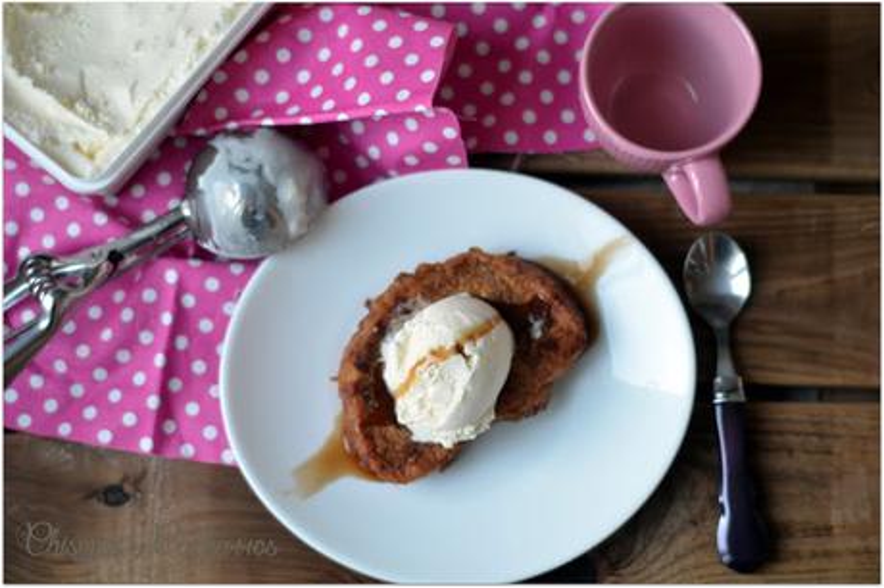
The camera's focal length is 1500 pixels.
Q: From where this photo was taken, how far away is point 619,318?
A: Approximately 629 mm
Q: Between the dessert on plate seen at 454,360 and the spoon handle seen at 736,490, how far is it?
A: Approximately 135 mm
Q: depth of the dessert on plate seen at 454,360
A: Approximately 593 mm
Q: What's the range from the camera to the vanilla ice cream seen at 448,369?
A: Approximately 595 mm
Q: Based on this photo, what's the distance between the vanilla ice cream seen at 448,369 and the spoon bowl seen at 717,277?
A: Approximately 127 mm
